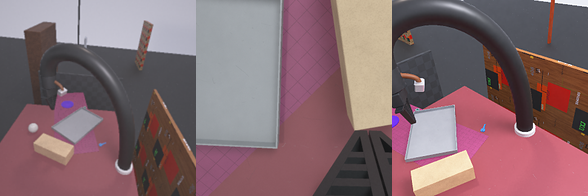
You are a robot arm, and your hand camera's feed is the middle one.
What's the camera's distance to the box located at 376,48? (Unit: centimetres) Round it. It's 27 cm away.
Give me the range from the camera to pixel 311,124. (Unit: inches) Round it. About 14 in.
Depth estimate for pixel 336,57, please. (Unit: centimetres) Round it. About 34 cm from the camera.
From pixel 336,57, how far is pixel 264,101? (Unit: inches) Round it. 5 in or so.
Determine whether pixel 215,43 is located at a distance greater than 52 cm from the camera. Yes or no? No
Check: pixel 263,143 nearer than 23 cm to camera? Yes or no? No
